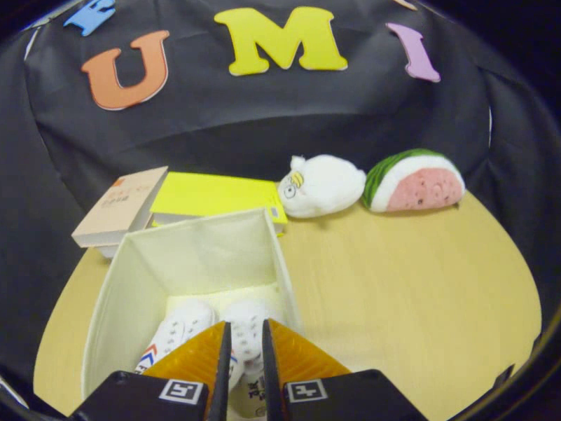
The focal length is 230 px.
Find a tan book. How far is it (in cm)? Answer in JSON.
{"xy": [116, 217], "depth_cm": 40.0}
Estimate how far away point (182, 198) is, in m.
0.44
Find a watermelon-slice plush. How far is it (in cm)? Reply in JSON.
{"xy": [414, 181], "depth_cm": 37.4}
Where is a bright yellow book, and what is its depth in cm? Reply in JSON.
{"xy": [197, 195], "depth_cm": 45.6}
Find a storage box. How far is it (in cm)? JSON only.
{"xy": [209, 258], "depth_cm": 31.0}
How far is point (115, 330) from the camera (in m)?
0.19
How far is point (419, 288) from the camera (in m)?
0.29
